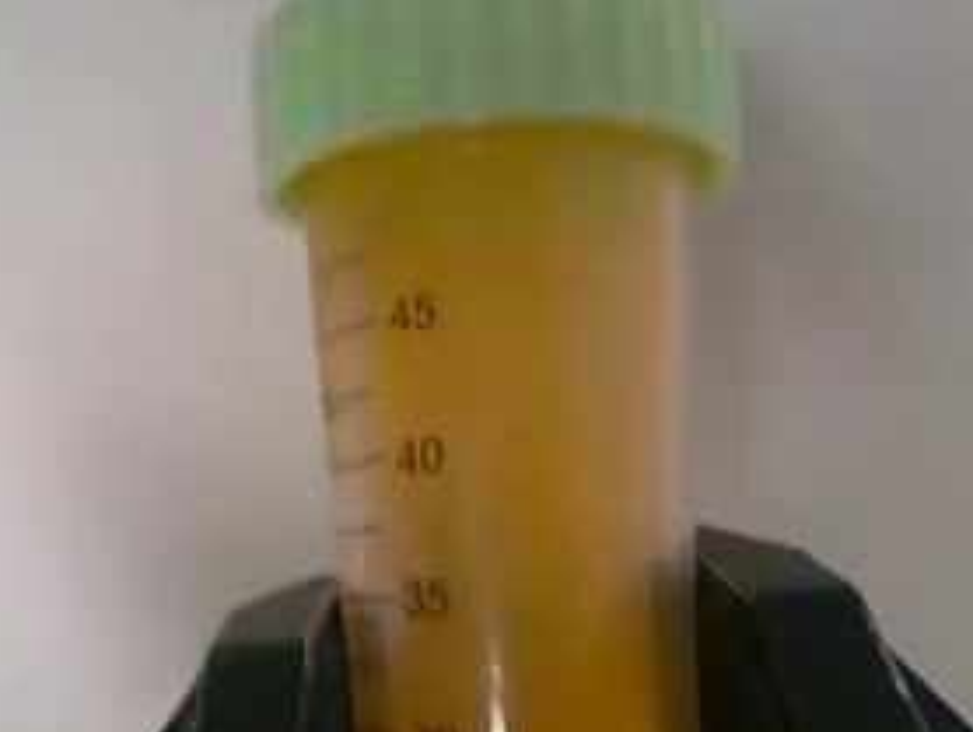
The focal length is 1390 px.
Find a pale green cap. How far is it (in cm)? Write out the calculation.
Pixel: (470, 29)
Opposite edges: (255, 86), (734, 54)
Apparent size = √((734 − 255)² + (86 − 54)²) = 480 px
True size ≈ 3.1 cm
Distance from the camera = focal length × true size / apparent size = 1390 × 3.1 / 480 = 9.0 cm
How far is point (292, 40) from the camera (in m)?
0.09
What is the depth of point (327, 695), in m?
0.09
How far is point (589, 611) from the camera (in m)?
0.09
